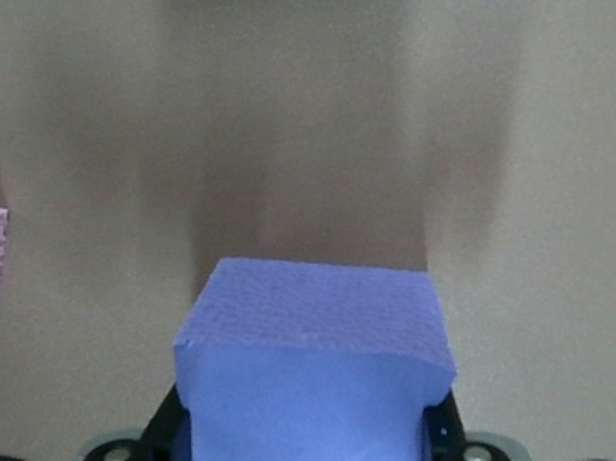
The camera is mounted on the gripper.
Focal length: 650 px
Which is nearer to the camera, would you say: the surface at x=140, y=2 or the surface at x=196, y=324? -> the surface at x=196, y=324
Find the depth of the surface at x=391, y=92. -> 175 mm
What distance is the surface at x=166, y=322 from the camera at? -> 194 mm
How far into the scene is the surface at x=19, y=314, counting from the camera? -> 195 mm
